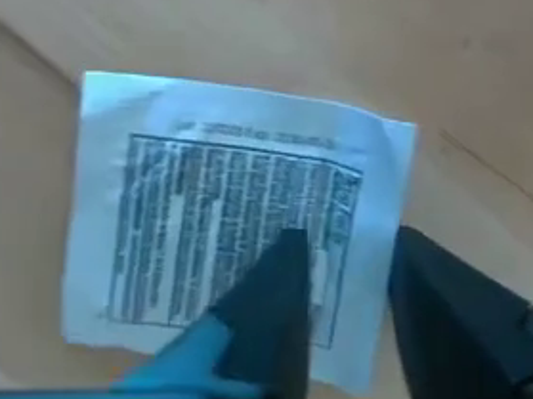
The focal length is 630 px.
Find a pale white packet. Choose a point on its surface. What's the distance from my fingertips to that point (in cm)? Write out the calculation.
Where the fingertips would meet: pixel (365, 263), depth ≈ 10.9 cm
Pale white packet: pixel (216, 163), depth ≈ 10.4 cm
Forward = object depth - fingertip depth = 10.4 - 10.9 = -0.5 cm
Right of the fingertips ≈ -2.5 cm
Down from the fingertips ≈ -1.8 cm
Total distance = √(forward² + right² + down²) = √((-0.5)² + (-2.5)² + (-1.8)²) = 3.1 cm
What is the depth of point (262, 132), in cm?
10.2
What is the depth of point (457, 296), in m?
0.080
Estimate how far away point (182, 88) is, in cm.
10.2
